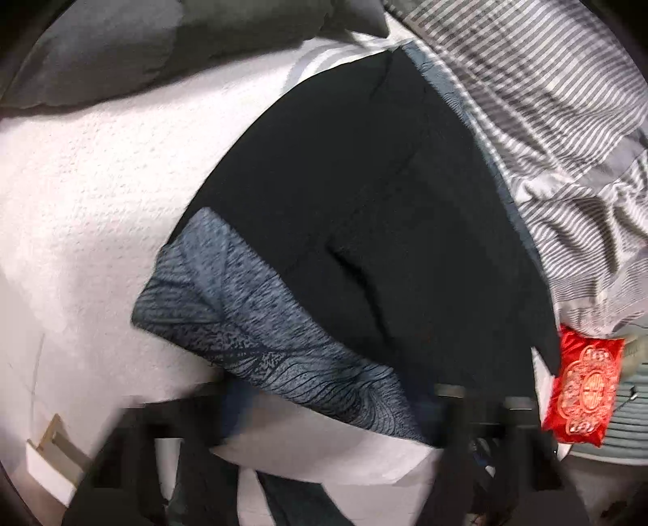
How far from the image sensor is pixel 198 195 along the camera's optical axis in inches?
3.77

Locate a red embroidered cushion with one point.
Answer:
(583, 389)

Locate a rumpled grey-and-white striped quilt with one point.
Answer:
(547, 121)

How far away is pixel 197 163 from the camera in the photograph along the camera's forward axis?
0.105 metres

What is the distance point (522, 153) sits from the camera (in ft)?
0.885

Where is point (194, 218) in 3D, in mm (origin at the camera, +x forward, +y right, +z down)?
(89, -53, -22)

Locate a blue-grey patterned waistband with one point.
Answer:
[251, 316]

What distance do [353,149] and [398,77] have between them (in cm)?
12.0

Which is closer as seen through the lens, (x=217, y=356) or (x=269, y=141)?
(x=217, y=356)

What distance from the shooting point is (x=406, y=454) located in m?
0.191

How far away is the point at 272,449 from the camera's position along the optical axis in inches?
5.05

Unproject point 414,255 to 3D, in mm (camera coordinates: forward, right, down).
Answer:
(206, 79, -15)

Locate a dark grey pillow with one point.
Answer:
(122, 53)

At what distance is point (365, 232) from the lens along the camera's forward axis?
0.182 meters

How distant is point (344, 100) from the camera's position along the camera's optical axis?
0.428ft

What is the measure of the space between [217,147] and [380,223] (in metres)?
0.132

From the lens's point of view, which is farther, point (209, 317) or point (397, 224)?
point (397, 224)

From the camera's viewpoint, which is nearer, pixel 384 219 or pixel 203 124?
pixel 203 124

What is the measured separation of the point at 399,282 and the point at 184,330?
0.160 metres

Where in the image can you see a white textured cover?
(81, 194)

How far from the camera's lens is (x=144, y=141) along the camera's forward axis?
0.091 metres

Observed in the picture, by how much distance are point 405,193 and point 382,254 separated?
6.9cm
